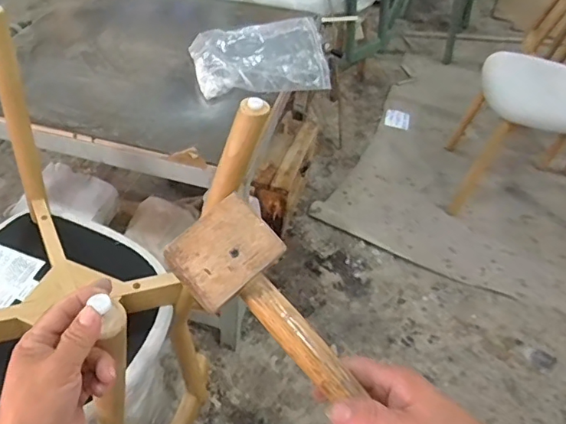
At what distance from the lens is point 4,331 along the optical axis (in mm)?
761

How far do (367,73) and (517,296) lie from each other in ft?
4.77

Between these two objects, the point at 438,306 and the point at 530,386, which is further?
the point at 438,306

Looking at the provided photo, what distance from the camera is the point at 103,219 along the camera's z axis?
1600 mm

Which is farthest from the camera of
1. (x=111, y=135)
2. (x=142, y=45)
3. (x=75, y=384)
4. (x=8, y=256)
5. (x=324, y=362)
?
(x=142, y=45)

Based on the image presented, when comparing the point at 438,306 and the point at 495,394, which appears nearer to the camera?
the point at 495,394

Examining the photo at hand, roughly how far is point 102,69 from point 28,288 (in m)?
0.67

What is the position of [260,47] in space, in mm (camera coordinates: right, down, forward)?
(-65, -409, 1284)

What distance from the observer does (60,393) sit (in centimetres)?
35.2

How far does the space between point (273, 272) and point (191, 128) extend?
0.79 metres

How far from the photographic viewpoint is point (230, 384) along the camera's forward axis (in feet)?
4.86

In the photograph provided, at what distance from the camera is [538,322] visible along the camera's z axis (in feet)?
5.89

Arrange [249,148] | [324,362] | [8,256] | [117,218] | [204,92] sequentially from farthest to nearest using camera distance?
[117,218] > [204,92] > [8,256] > [249,148] > [324,362]

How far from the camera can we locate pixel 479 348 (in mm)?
1692

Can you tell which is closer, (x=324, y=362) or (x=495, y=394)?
(x=324, y=362)

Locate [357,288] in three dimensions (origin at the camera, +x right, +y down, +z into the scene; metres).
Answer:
(0.237, 0.258, 1.810)

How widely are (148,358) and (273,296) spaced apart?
50.1 centimetres

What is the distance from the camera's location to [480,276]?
1.91 meters

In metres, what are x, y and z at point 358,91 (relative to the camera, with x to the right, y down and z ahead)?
(0.360, -0.623, 2.744)

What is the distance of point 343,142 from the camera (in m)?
2.36

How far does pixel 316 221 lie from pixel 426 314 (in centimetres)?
51.5

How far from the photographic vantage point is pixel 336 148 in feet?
7.74

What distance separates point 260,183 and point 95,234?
2.102ft
